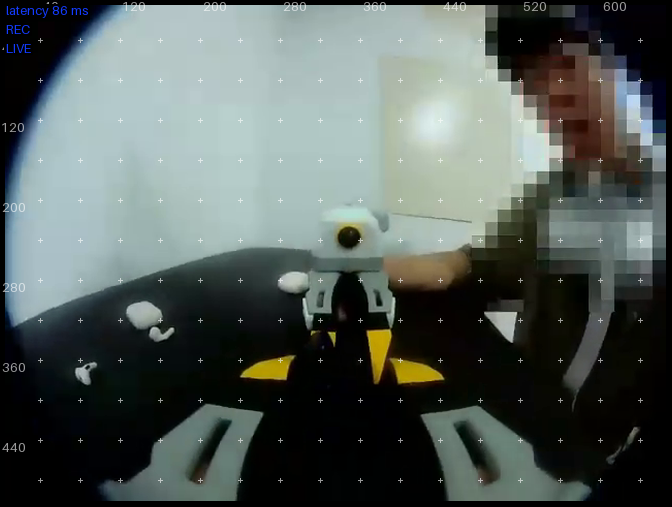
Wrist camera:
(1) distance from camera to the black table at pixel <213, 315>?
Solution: 9.3 in
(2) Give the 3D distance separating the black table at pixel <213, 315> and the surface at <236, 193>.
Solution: 25.6 in
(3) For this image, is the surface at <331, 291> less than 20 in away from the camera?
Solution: Yes
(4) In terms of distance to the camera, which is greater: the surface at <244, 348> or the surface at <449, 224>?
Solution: The surface at <449, 224>
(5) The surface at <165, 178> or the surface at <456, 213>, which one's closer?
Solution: The surface at <165, 178>
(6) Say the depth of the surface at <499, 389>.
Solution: 4.7 in
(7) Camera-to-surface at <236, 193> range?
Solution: 29.3 in
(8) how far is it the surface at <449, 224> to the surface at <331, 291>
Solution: 27.1 in
